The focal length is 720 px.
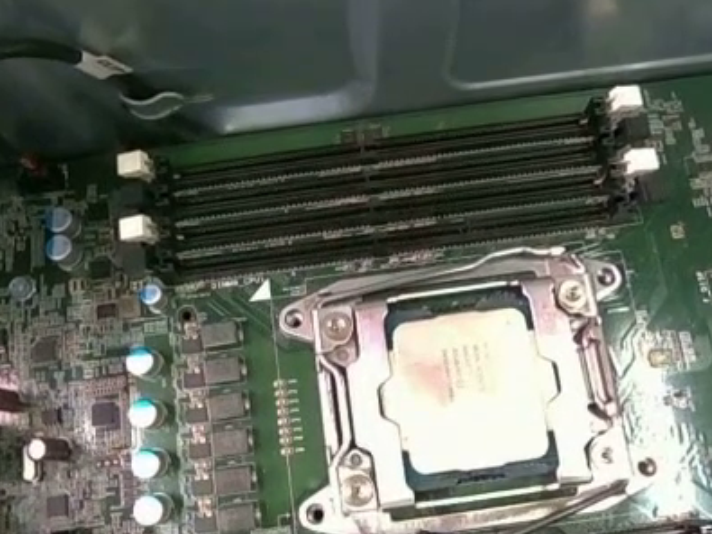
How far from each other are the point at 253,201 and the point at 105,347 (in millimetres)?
62

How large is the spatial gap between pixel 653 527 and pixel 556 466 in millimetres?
32

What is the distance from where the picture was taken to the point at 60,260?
21.4cm

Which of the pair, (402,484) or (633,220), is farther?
(633,220)

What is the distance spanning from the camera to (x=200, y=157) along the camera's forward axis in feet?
0.75

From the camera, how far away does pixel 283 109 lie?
0.744 feet

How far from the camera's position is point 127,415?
208 millimetres

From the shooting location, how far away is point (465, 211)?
0.22 metres

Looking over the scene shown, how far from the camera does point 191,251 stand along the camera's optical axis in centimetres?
22.0

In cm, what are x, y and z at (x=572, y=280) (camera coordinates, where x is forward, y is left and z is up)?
(20.8, -6.3, -0.4)

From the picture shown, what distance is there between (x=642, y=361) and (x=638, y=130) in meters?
0.07

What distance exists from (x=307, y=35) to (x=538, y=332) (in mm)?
104

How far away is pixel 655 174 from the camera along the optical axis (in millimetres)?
205

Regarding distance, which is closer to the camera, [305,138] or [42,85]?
[42,85]

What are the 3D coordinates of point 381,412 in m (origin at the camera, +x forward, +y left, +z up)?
(0.200, -0.007, -0.041)

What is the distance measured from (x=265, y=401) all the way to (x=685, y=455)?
0.396ft

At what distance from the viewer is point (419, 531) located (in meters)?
0.20

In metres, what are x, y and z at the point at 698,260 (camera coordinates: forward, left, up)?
(0.215, -0.104, 0.002)

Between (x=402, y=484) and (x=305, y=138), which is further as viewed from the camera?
(x=305, y=138)

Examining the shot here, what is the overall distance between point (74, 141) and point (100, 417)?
0.277ft

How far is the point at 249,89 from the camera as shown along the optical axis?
8.42 inches
